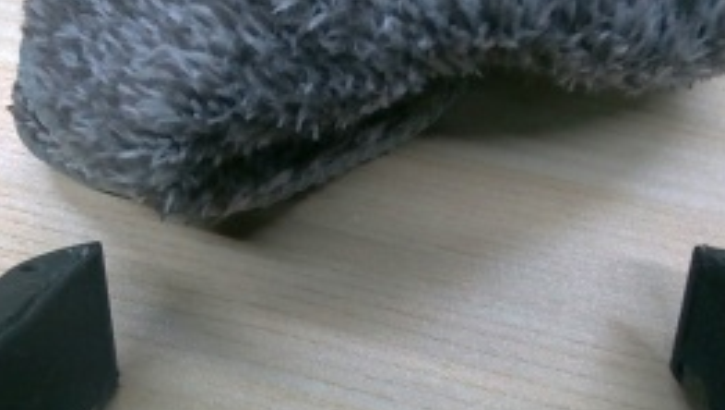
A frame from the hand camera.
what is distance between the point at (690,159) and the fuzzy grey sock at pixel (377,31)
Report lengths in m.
The distance is about 0.076 meters.
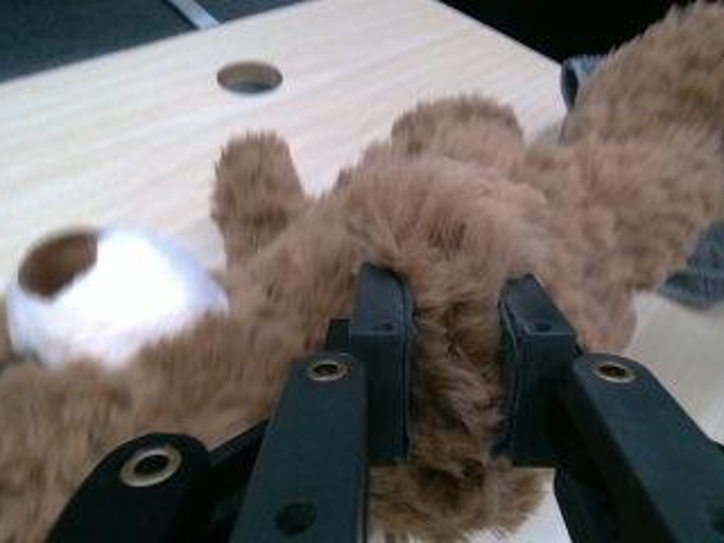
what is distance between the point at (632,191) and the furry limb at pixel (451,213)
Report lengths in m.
The distance is about 0.087 meters.
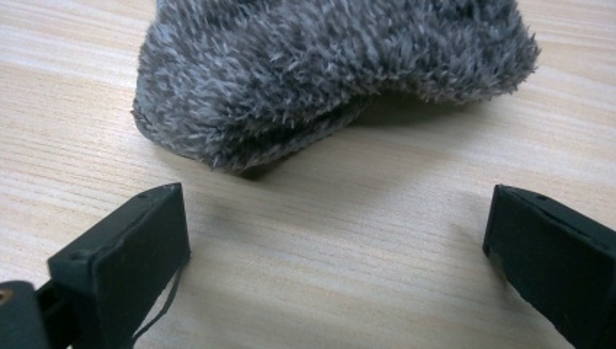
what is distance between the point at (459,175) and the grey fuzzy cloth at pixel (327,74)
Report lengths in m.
The distance is about 0.064 meters.
